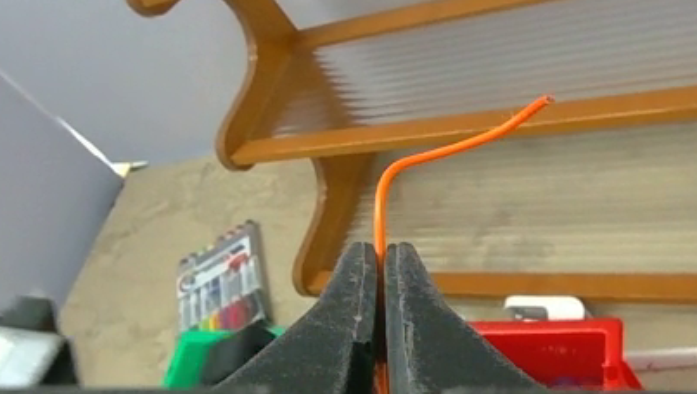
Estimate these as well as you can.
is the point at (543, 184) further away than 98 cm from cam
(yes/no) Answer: no
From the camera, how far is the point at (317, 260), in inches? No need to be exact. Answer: 26 in
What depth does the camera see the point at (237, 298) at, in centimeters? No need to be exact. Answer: 73 cm
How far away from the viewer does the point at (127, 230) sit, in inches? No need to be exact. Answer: 37 in
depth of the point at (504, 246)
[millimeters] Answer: 609 mm
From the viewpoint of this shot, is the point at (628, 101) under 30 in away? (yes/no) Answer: yes
